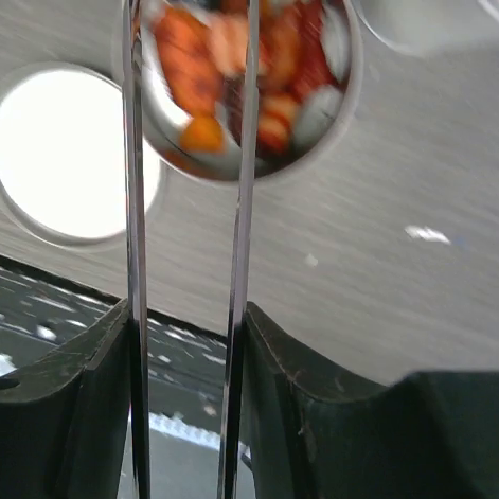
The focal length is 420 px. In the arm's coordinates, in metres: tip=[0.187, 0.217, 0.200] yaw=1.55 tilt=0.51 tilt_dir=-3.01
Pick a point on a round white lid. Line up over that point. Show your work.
Round white lid: at (56, 137)
Where the gripper would land: (213, 193)
Offset right in the image ≈ -0.120 m
Offset up in the image ≈ 0.043 m
Image right, in the arm's axes = (cos(yaw), sin(yaw)) = (cos(1.55), sin(1.55)) = (0.021, 1.000)
Image up, in the arm's axes = (-sin(yaw), cos(yaw)) = (-1.000, 0.021)
Move = offset right × image right + offset up × image up = -0.120 × (0.021, 1.000) + 0.043 × (-1.000, 0.021) = (-0.046, -0.119) m
Goal = tip + move = (0.187, 0.217) + (-0.046, -0.119) = (0.141, 0.098) m
Distance to move = √((-0.046)² + (-0.119)²) = 0.128 m
Lined up before moving (within 0.02 m)? 0.128 ≥ 0.02, so no
